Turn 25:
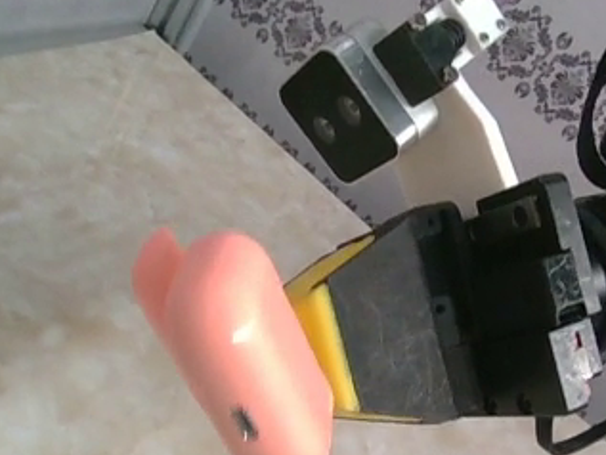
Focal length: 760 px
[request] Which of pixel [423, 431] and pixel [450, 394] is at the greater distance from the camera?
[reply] pixel [423, 431]
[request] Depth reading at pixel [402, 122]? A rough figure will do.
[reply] about 239 millimeters
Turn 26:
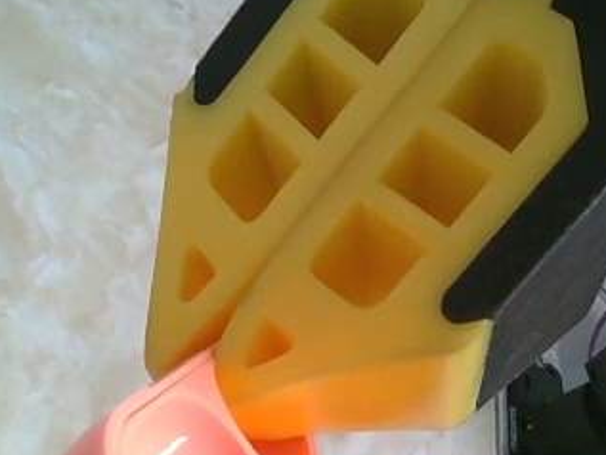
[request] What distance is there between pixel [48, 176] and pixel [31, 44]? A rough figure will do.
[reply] about 92 millimeters
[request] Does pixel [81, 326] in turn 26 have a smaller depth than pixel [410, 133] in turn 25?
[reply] no
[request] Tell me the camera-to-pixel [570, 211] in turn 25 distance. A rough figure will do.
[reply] about 209 millimeters
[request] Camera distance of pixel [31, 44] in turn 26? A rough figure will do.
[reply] about 454 millimeters
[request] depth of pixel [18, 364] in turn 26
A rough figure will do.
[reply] about 335 millimeters
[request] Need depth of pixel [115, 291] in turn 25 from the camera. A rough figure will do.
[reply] about 498 millimeters
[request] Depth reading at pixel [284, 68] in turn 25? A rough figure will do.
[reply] about 807 millimeters
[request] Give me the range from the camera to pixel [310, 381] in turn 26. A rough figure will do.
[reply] about 83 millimeters
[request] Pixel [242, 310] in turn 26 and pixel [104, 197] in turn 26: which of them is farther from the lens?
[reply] pixel [104, 197] in turn 26
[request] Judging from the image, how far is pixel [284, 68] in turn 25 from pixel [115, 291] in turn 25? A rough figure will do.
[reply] about 384 millimeters
